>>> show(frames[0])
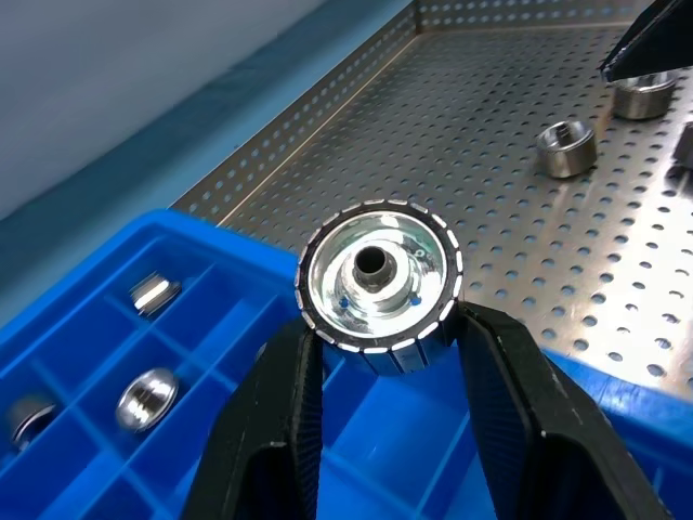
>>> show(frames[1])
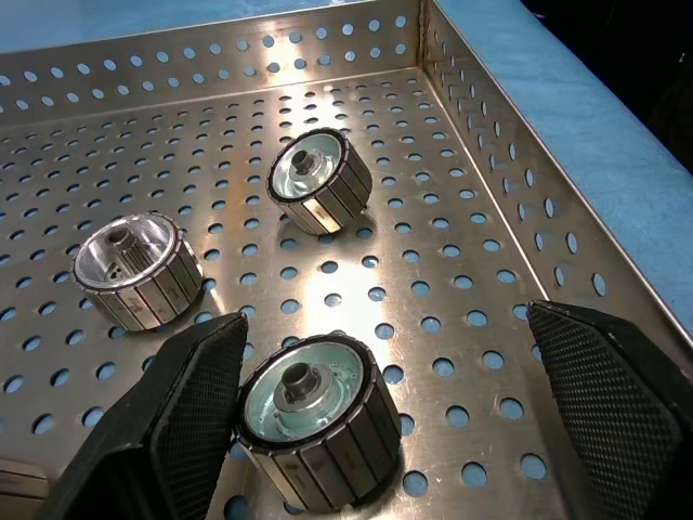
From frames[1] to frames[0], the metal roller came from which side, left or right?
left
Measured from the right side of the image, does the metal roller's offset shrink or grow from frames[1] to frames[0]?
shrink
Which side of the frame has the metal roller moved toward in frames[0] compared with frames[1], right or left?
right
